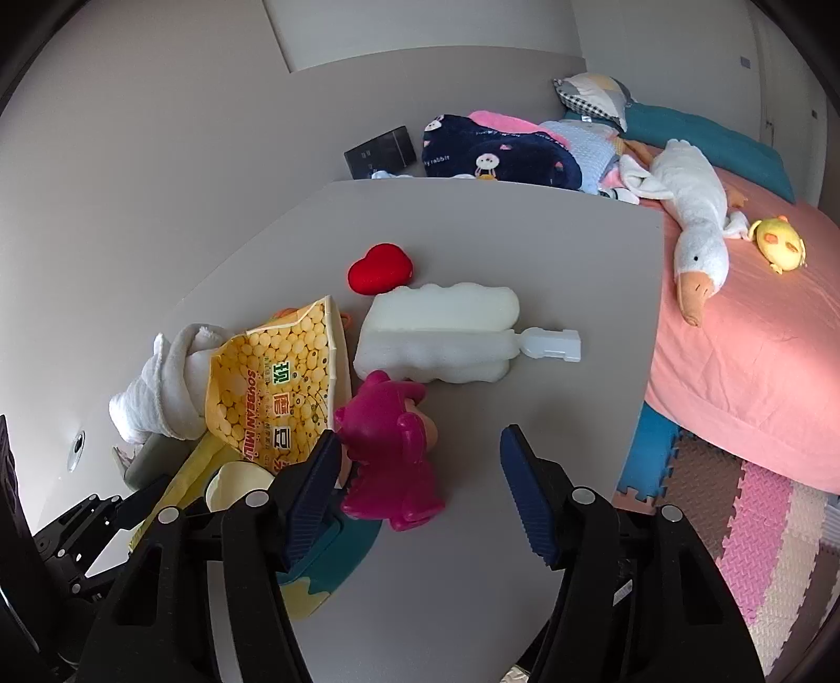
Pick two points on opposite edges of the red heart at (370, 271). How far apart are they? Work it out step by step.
Physical span ≈ 4.7 cm
Edges: (348, 281), (408, 257)
Span in pixels = √((408 - 348)² + (281 - 257)²) = 65 px
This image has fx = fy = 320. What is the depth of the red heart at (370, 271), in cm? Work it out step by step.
Distance = focal length × physical span / span in pixels = 320 × 4.7 / 65 = 23.1 cm
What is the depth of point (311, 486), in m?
0.086
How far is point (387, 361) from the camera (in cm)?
15.7
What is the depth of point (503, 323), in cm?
15.2
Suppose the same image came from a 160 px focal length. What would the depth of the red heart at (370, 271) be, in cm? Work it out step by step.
Distance = focal length × physical span / span in pixels = 160 × 4.7 / 65 = 11.6 cm
